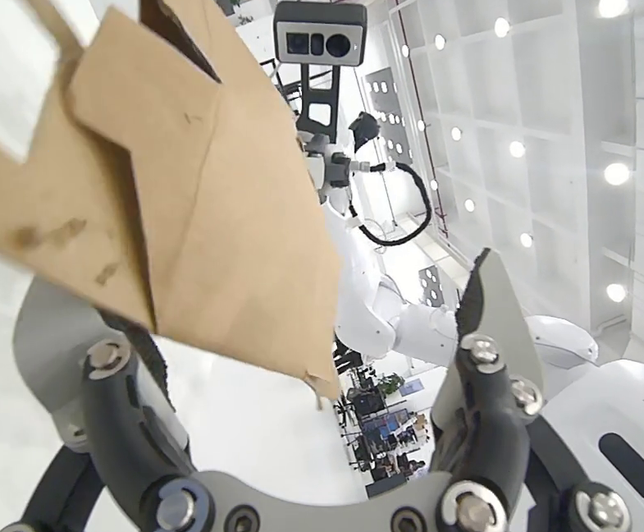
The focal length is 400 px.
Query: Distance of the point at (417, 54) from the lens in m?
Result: 7.65
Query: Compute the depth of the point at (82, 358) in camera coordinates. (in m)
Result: 0.08
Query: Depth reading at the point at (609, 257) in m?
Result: 5.23
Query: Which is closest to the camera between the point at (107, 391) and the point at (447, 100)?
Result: point at (107, 391)
